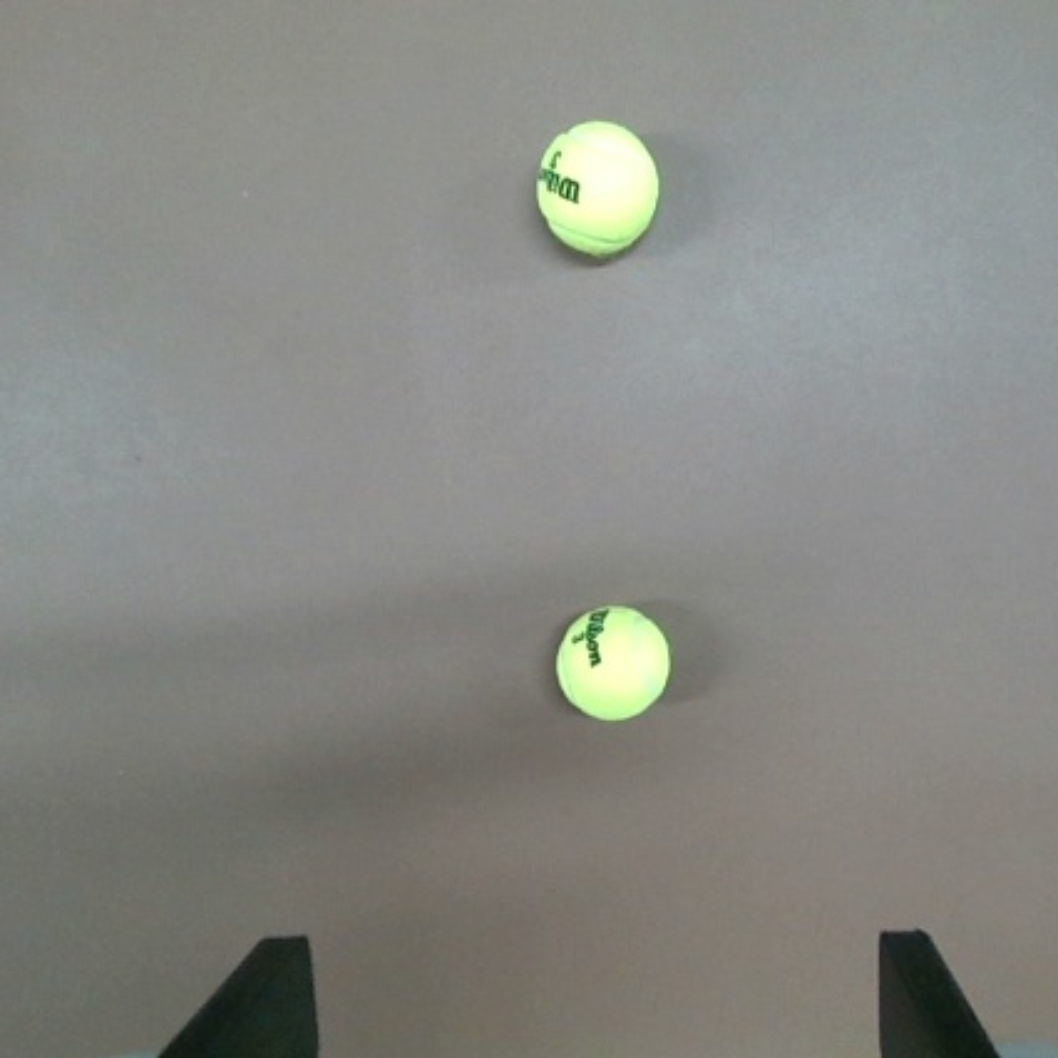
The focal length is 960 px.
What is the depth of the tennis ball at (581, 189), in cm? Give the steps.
Physical size ~ 6.6 cm
Opposite edges: (537, 189), (656, 189)
Size in the image = 656 - 537 = 119 px
Depth = focal length * physical size / size in the image = 960 * 6.6 / 119 = 53.2 cm
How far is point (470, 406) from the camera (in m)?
0.595
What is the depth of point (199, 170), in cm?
57.0
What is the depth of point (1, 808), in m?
0.645
